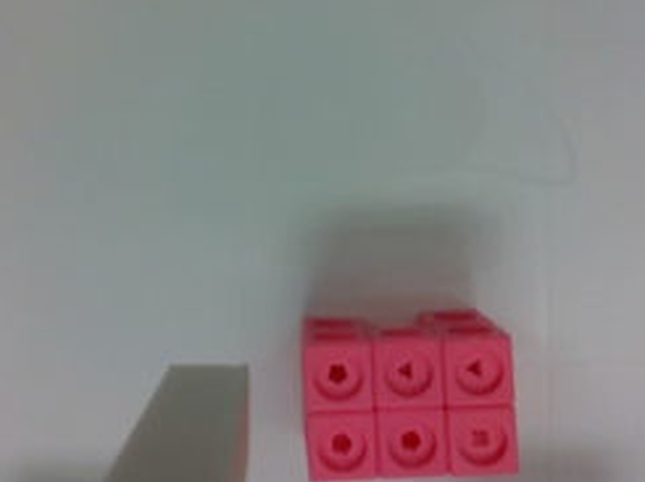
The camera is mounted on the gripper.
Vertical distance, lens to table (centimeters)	26.2
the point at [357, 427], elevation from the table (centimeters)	3.8
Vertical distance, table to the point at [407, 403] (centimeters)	3.9
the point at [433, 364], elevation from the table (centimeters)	3.7
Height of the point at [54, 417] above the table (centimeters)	0.0
